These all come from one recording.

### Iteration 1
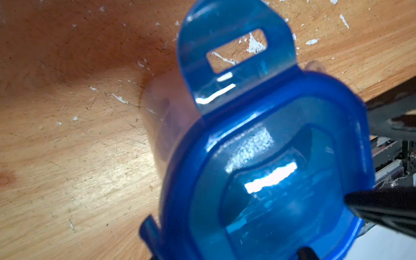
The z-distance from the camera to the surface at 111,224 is 22 centimeters.

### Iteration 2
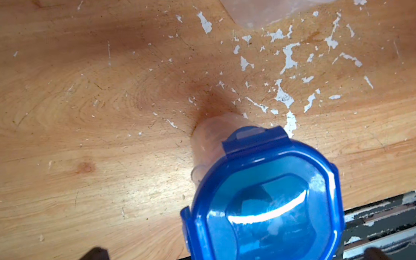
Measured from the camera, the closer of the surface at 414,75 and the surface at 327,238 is the surface at 327,238.
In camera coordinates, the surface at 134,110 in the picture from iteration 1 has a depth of 20 centimeters.

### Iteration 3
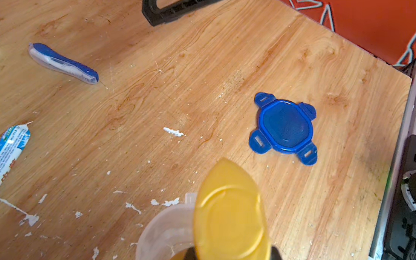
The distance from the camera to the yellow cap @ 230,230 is 8 centimeters.
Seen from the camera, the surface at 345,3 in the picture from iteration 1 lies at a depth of 24 centimeters.
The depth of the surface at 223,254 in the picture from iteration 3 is 8 centimeters.
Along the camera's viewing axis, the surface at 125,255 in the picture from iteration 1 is 23 centimeters out.
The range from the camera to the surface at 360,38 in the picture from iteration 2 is 27 centimeters.
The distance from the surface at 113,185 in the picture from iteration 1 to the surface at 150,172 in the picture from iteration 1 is 3 centimeters.
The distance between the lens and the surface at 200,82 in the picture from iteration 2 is 26 centimeters.
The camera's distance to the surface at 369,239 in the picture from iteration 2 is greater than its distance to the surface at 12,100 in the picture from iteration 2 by 8 centimeters.
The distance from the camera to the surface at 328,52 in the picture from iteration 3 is 48 centimeters.
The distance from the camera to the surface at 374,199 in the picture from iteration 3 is 34 centimeters.
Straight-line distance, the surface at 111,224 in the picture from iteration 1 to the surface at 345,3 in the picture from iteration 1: 30 centimeters.
